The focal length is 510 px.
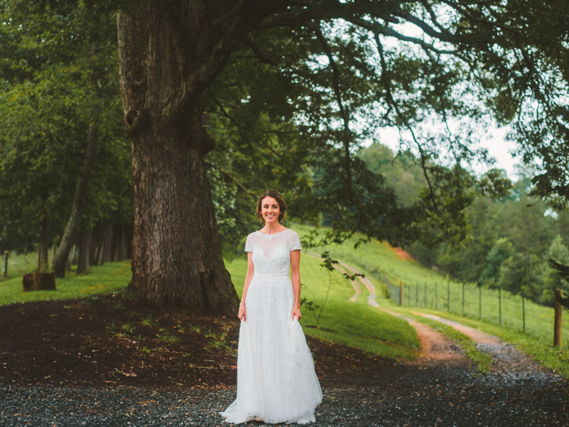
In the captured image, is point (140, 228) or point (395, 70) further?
point (395, 70)

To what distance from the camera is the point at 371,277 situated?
190ft

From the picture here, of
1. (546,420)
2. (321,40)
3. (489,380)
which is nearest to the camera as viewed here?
(546,420)

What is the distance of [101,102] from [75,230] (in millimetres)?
5055

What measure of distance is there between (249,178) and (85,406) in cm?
1652

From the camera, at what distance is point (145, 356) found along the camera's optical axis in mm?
7756

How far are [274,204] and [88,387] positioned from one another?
3.33m

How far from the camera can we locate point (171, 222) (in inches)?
391

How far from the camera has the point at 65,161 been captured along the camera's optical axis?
65.1 ft

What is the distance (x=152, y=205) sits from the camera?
394 inches

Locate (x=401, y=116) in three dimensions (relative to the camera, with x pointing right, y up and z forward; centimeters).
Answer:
(300, 249, 1304)

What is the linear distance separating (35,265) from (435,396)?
2421 centimetres

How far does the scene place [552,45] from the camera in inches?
378

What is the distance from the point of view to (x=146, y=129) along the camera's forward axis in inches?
394

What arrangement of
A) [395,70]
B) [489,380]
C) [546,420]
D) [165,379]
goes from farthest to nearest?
[395,70] > [489,380] > [165,379] > [546,420]

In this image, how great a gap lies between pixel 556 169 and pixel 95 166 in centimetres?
1851

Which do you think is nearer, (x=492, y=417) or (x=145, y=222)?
(x=492, y=417)

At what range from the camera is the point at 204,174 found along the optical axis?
10684 millimetres

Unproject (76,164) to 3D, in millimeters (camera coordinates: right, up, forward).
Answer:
(-8161, 1939, 19763)

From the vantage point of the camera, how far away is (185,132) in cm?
1022

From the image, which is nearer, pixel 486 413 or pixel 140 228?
pixel 486 413

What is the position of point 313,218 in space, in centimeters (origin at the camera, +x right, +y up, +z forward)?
(86, -14, 1521)

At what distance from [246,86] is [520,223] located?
7527cm
